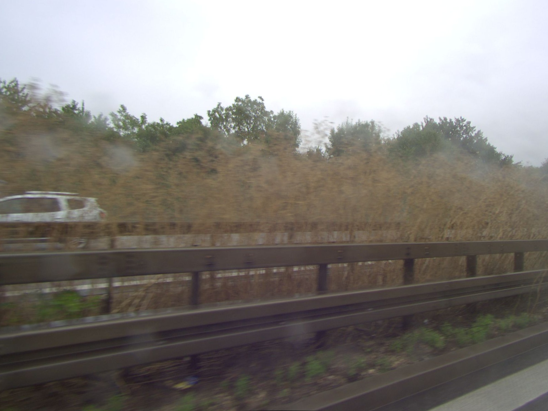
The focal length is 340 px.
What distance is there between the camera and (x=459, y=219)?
201 inches

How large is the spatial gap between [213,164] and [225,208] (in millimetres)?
1305

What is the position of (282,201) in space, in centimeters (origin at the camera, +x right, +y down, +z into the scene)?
(9, -3, 347)

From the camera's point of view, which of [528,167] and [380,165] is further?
[528,167]

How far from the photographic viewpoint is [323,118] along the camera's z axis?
4.26 meters

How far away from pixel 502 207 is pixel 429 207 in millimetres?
1458

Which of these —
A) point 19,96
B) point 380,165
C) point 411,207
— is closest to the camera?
point 19,96

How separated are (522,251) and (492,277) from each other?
2.47 metres

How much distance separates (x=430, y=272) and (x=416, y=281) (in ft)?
2.57

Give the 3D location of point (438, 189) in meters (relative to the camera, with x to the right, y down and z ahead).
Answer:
(2.14, -0.19, 4.32)

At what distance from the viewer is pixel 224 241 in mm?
3083

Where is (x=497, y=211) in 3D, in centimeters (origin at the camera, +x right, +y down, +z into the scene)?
(329, 8, 486)

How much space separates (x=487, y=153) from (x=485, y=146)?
1.63 meters

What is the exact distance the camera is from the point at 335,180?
4.20 metres

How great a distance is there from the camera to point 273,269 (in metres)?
3.69

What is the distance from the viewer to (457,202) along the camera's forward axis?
205 inches

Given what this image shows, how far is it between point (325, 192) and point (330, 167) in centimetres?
69

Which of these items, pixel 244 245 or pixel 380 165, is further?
pixel 380 165

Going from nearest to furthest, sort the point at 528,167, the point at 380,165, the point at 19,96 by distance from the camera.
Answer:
the point at 19,96 < the point at 380,165 < the point at 528,167

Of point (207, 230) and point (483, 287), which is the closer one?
point (207, 230)

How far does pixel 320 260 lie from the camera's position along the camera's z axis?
3.32 meters

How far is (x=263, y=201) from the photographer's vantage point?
11.7ft

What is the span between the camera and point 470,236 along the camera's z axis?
5389 mm
